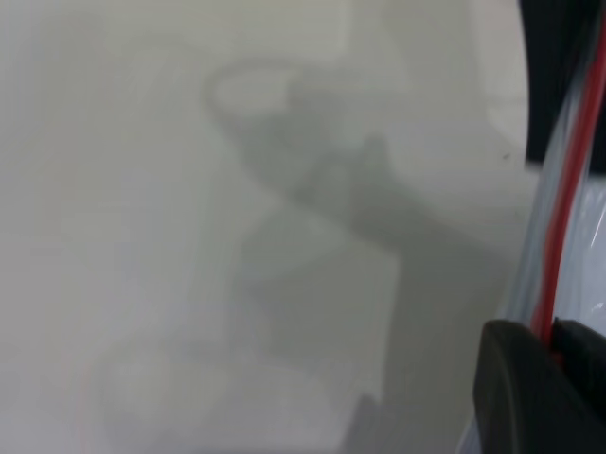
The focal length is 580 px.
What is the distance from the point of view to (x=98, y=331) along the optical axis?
0.224 m

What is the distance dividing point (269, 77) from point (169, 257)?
10.7 centimetres

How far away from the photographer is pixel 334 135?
0.275 meters

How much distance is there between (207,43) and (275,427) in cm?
18.9

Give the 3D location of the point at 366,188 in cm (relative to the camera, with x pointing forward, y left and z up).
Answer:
(26.4, -2.6, 2.1)

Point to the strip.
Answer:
[574,170]

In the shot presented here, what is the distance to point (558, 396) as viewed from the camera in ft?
0.314

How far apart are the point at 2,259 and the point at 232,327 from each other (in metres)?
0.098

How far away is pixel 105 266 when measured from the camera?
238 millimetres

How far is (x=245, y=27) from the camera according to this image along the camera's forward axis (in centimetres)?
29.9

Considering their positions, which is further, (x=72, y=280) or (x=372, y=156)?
(x=372, y=156)

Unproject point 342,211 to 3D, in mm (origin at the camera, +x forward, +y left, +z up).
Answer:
(257, -15, 10)

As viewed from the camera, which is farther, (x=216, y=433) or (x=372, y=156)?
(x=372, y=156)

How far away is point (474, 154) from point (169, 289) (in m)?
0.154

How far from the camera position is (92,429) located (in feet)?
0.686

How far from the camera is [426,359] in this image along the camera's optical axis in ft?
0.759

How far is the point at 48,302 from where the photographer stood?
0.230m

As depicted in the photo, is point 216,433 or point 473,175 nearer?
point 216,433
